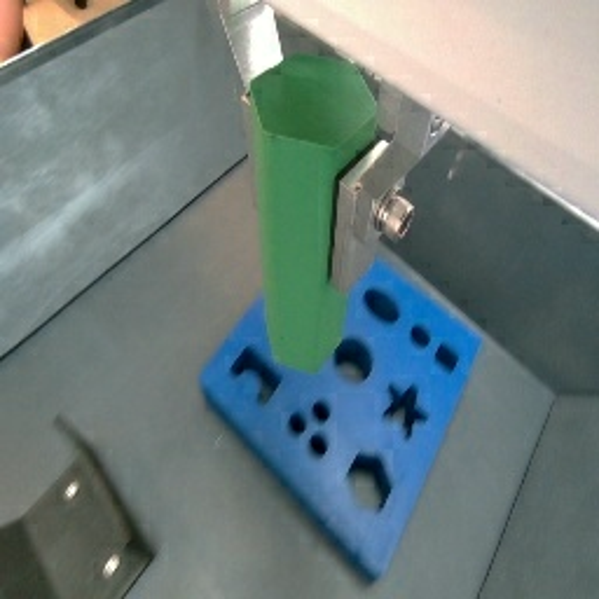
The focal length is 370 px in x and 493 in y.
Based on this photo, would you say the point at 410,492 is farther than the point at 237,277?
No

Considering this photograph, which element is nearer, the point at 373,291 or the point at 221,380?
the point at 221,380

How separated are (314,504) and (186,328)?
0.768 ft

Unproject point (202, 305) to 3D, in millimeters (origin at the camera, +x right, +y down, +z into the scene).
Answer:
(-119, 6, 483)

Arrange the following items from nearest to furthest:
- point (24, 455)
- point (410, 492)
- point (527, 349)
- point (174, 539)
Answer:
point (410, 492) < point (174, 539) < point (24, 455) < point (527, 349)

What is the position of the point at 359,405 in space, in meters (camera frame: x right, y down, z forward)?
(0.069, 0.083, 0.377)

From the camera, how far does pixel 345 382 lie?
0.39 m

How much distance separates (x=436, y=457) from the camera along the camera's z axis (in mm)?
404

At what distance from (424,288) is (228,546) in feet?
1.12

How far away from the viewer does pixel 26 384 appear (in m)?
0.43

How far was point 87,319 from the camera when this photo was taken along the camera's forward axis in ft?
1.54

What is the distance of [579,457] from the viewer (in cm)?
37.4

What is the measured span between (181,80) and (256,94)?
0.51m

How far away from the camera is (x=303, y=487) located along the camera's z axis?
34.2cm

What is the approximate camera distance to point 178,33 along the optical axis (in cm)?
54.7

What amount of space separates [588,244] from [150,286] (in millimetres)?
511

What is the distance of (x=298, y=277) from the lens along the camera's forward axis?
141 mm

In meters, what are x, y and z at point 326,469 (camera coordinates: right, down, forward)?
(0.032, 0.122, 0.349)

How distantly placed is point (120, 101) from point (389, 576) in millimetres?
553

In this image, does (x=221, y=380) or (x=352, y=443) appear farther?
(x=221, y=380)

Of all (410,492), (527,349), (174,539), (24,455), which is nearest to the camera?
(410,492)

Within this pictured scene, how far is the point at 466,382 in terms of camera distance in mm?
443

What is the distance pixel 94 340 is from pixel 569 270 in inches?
21.83
